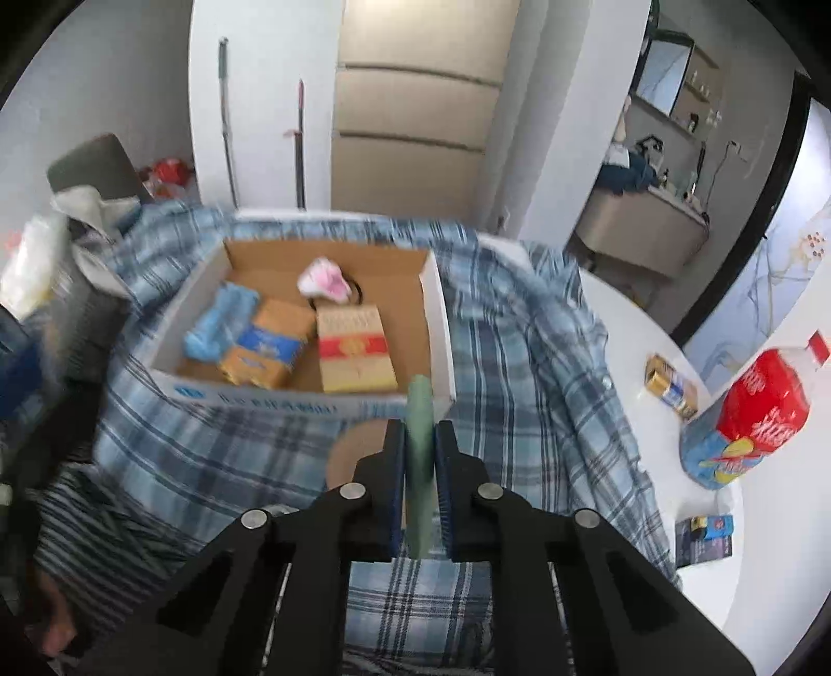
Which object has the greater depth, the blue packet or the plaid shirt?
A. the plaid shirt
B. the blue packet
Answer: A
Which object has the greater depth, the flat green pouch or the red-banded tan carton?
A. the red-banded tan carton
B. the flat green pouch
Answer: A
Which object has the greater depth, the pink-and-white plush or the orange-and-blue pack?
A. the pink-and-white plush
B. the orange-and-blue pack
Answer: A
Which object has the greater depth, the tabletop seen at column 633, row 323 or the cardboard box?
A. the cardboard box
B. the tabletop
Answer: B
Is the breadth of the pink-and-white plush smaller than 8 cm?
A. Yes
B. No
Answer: A
